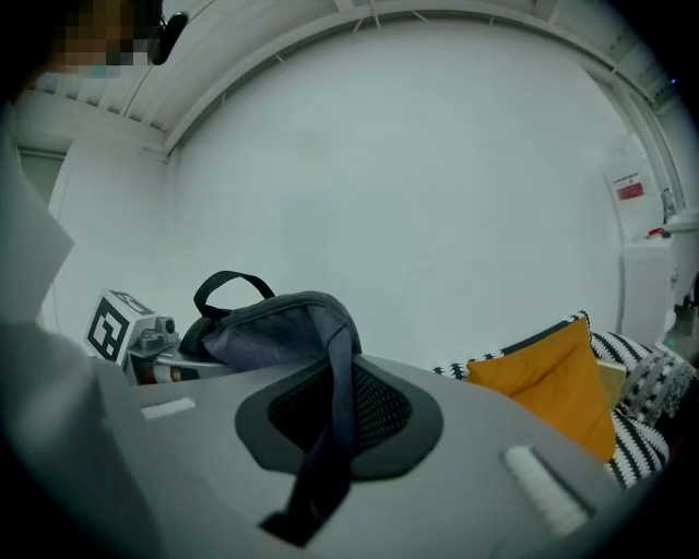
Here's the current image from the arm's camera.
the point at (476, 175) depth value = 0.501 m
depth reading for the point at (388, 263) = 0.631 m
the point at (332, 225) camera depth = 0.683 m
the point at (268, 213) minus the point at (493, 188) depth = 0.281 m
